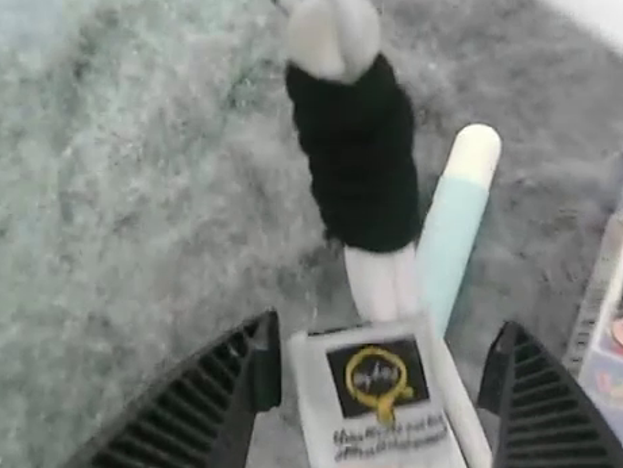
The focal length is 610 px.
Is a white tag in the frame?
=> Yes.
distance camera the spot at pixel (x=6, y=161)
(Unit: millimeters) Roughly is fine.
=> 149 millimetres.
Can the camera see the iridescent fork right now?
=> No.
